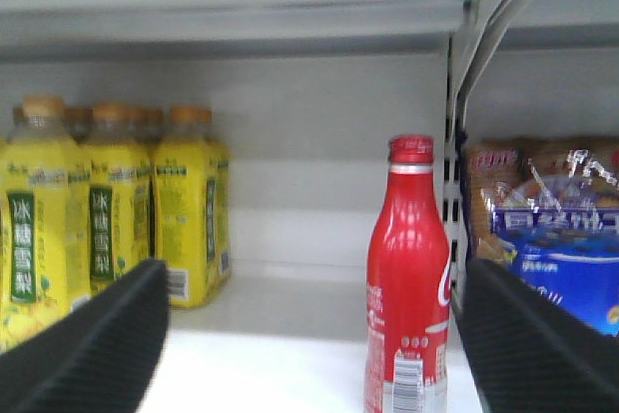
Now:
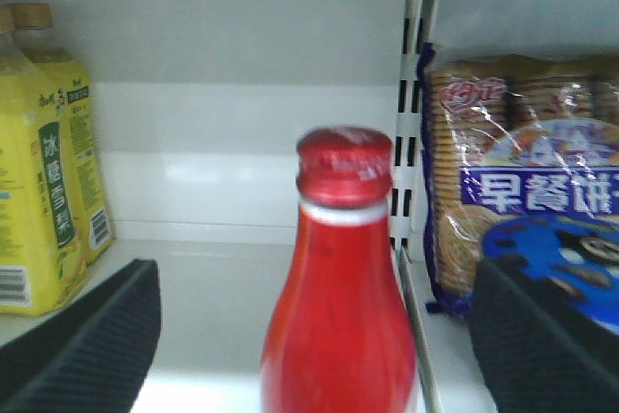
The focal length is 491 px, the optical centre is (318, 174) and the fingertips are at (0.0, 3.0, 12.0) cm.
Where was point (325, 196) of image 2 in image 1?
[401, 161]
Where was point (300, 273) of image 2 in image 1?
[389, 201]
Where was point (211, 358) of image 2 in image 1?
[313, 332]
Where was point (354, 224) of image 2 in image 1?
[415, 173]
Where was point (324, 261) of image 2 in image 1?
[401, 192]
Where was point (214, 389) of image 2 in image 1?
[318, 346]
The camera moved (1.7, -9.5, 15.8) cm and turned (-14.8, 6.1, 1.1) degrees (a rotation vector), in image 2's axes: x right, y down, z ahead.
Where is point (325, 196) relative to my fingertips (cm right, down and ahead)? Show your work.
Match in image 1: (401, 161)
Lens distortion: small
With the camera's turn undone = (401, 161) rotated by (14.8, -6.1, -1.1) degrees = (349, 30)
Disparity in y = 30 - 196 = -166 px
Pixels from centre = 30 - 174 = -144 px
Depth = (focal length · move down - pixels from centre · move ahead) / disparity = (491 · (-9.5) - (-144) · 15.8) / (-166) = (-4664.5 - (-2275.2)) / (-166) = -2389.3 / (-166) = 14.4 cm
Right of the camera = (x - centre x) · depth / focal length = (325 - 318) · 14.4 / 491 = 0.2 cm
Down from the camera = (y - centre y) · depth / focal length = (196 - 174) · 14.4 / 491 = 0.6 cm
Offset = (right, down, depth) - fingertips = (0.2, 0.6, 14.4) - (0.0, 3.0, 12.0) = (0.2, -2.4, 2.4) cm
Would closing now pinch that exact spot? no
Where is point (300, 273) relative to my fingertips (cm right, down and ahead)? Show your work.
Match in image 1: (389, 201)
Lens distortion: small
With the camera's turn undone = (389, 201) rotated by (14.8, -6.1, -1.1) degrees = (336, 72)
Disparity in y = 72 - 273 = -201 px
Pixels from centre = 72 - 174 = -102 px
Depth = (focal length · move down - pixels from centre · move ahead) / disparity = (491 · (-9.5) - (-102) · 15.8) / (-201) = (-4664.5 - (-1611.6)) / (-201) = -3052.9 / (-201) = 15.2 cm
Right of the camera = (x - centre x) · depth / focal length = (300 - 318) · 15.2 / 491 = -0.6 cm
Down from the camera = (y - centre y) · depth / focal length = (273 - 174) · 15.2 / 491 = 3.1 cm
Offset = (right, down, depth) - fingertips = (-0.6, 3.1, 15.2) - (0.0, 3.0, 12.0) = (-0.6, 0.1, 3.2) cm
Would closing now pinch that exact spot? no
